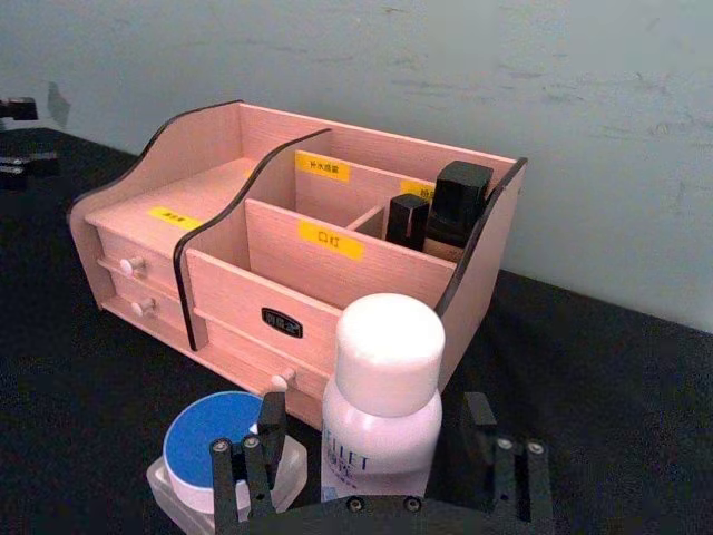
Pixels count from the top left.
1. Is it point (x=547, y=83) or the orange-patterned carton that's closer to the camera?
I can't tell, because I don't see any orange-patterned carton.
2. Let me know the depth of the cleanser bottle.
around 5.2 inches
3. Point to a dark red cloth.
I can't find the dark red cloth in this picture.
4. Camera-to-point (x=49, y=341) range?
around 13.0 inches
